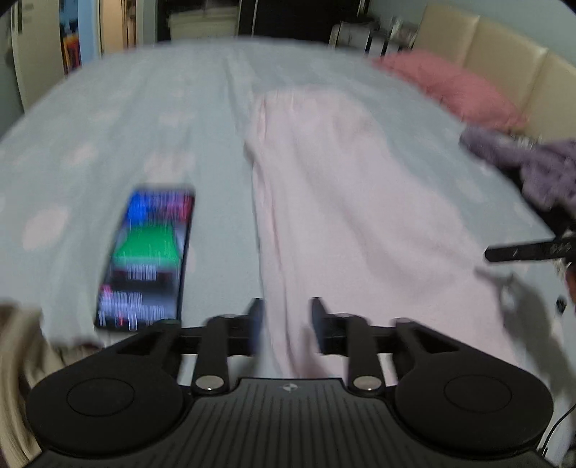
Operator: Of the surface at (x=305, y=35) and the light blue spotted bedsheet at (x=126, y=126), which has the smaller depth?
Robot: the light blue spotted bedsheet at (x=126, y=126)
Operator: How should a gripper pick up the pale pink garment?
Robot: Pinch an edge of the fabric gently and lift it slowly so that it doesn't snag or drag the sheet along.
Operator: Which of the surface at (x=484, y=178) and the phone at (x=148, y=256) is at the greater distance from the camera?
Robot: the surface at (x=484, y=178)
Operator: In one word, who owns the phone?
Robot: Unknown
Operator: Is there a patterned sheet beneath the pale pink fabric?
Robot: Yes, the pale pink fabric lies on a light blue sheet with a spotted pattern.
